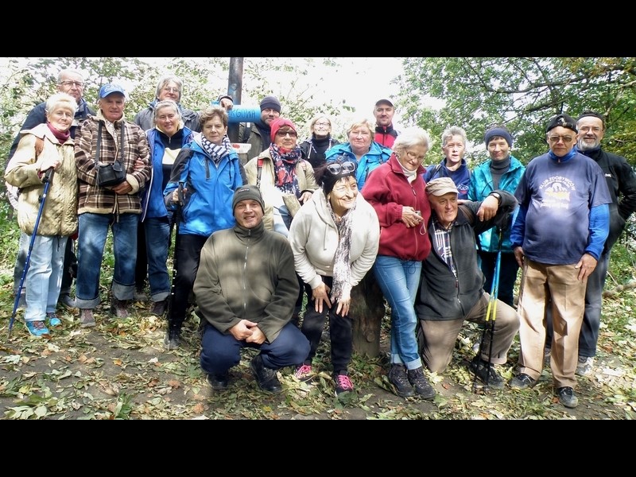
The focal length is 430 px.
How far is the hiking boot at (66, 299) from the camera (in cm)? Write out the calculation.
Edges: (58, 301), (74, 301)
Actual size ≈ 19.4 cm
Apparent size = 74 - 58 = 16 px
Depth = focal length * actual size / apparent size = 430 * 19.4 / 16 = 521.4 cm
